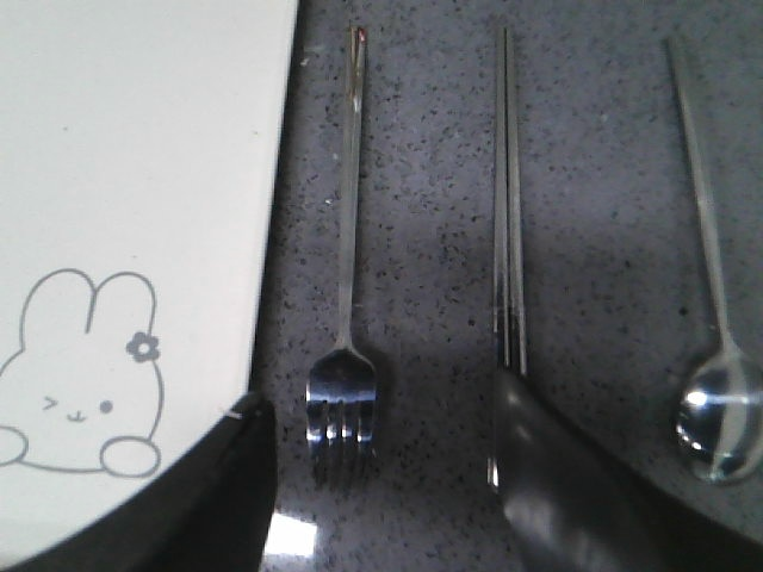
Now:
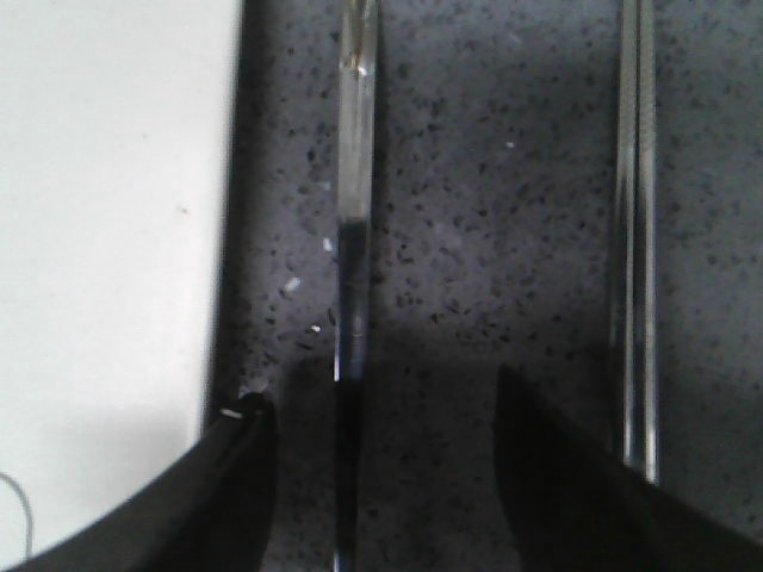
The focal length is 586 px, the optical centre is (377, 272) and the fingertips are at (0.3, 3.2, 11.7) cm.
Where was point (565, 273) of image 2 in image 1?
[470, 174]
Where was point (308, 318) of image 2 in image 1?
[323, 195]
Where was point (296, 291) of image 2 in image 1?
[316, 180]
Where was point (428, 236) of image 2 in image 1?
[393, 153]
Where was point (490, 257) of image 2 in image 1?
[427, 165]
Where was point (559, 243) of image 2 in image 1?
[466, 158]
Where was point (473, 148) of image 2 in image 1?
[418, 108]
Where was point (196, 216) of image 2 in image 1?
[262, 136]
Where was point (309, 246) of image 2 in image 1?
[325, 156]
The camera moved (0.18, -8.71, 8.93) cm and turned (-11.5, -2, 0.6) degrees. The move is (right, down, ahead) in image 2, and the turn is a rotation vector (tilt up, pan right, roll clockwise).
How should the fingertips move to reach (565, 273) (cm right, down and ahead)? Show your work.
Match in image 1: (470, 174)
Lens distortion: small
Without the rotation = (470, 174) rotated by (11.5, 2, -0.6) degrees = (495, 45)
Disparity in y = 45 − 273 = -228 px
Pixels from centre = 45 − 272 = -227 px
Depth = (focal length × move down − pixels from centre × move ahead) ÷ disparity = (586 × (-8.71) − (-227) × 8.93) ÷ (-228) = (-5104.06 − (-2027.11)) ÷ (-228) = -3076.95 ÷ (-228) = 13.5 cm
Right of the camera = (x − centre x) × depth ÷ focal length = (565 − 377) × 13.5 ÷ 586 = 4.3 cm
Down from the camera = (y − centre y) × depth ÷ focal length = (273 − 272) × 13.5 ÷ 586 = 0.0 cm
Offset = (right, down, depth) − fingertips = (4.3, 0.0, 13.5) − (0.3, 3.2, 11.7) = (4.0, -3.2, 1.8) cm
If I closed now, would that point be between the fingertips? no
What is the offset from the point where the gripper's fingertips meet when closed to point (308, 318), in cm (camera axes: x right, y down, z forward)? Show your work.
Match in image 1: (323, 195)
Lens distortion: small
Without the rotation = (323, 195) rotated by (11.5, 2, -0.6) degrees = (340, 71)
Disparity in y = 71 − 318 = -247 px
Pixels from centre = 71 − 272 = -201 px
Depth = (focal length × move down − pixels from centre × move ahead) ÷ disparity = (586 × (-8.71) − (-201) × 8.93) ÷ (-247) = (-5104.06 − (-1794.93)) ÷ (-247) = -3309.13 ÷ (-247) = 13.4 cm
Right of the camera = (x − centre x) × depth ÷ focal length = (308 − 377) × 13.4 ÷ 586 = -1.6 cm
Down from the camera = (y − centre y) × depth ÷ focal length = (318 − 272) × 13.4 ÷ 586 = 1.1 cm
Offset = (right, down, depth) − fingertips = (-1.6, 1.1, 13.4) − (0.3, 3.2, 11.7) = (-1.9, -2.1, 1.7) cm
If I closed now, would that point be between the fingertips? no
